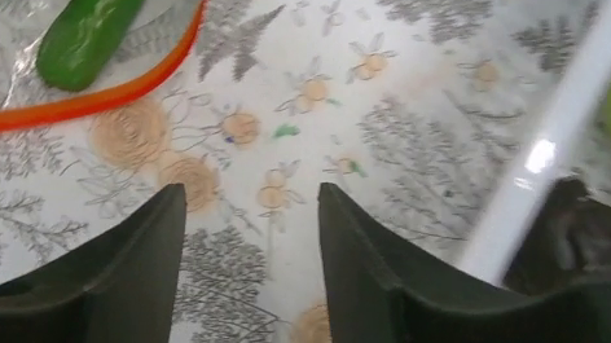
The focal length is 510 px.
Would turning the camera to the right make the dark green cucumber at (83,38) drift toward the edge of the frame?
Yes.

Someone sharing the camera's viewpoint is told to glance toward the dark green cucumber. With 12 o'clock straight ahead, should they glance nearer 3 o'clock or 9 o'clock?
9 o'clock.

